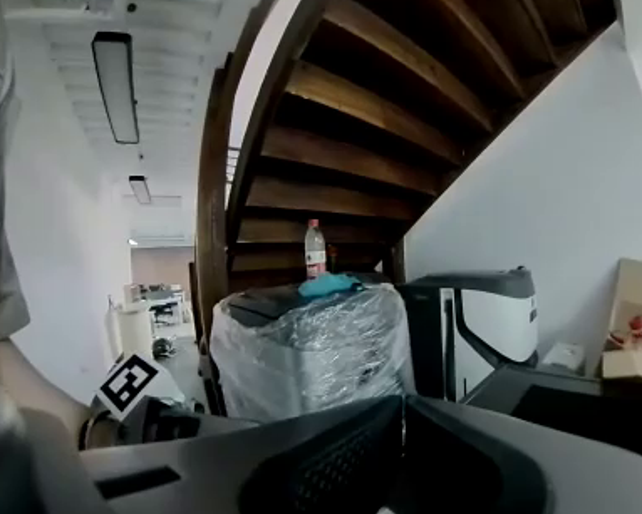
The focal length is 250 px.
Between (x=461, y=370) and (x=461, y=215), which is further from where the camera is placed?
(x=461, y=215)

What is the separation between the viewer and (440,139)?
1.264 m

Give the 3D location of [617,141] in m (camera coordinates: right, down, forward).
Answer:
(1.393, -0.647, 0.643)

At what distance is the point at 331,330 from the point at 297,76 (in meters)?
0.876

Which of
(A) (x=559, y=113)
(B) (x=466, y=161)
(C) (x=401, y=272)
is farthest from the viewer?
(C) (x=401, y=272)

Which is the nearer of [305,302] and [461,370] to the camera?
[305,302]

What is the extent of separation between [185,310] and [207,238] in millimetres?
6218

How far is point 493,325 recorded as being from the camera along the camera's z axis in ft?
2.820

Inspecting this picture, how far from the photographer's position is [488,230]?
1.311 m

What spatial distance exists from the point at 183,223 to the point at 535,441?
6.560m

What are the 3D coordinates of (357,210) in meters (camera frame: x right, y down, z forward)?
(0.217, -0.289, 1.543)

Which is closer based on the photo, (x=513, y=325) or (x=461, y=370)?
(x=513, y=325)

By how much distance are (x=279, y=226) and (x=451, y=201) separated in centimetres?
111.7

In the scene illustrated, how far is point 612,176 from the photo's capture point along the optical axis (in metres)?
0.690

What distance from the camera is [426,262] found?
5.741 feet

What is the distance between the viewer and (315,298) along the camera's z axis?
0.668 m

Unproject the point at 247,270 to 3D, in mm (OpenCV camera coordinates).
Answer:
(-477, 83, 1699)

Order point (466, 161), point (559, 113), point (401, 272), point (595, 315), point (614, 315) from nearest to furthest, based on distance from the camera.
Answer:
point (614, 315)
point (595, 315)
point (559, 113)
point (466, 161)
point (401, 272)

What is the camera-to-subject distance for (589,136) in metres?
0.764

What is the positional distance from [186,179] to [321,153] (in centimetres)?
371.9

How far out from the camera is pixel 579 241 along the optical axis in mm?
864

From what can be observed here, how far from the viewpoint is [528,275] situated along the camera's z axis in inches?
36.22

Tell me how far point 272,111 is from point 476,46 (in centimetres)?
88.4
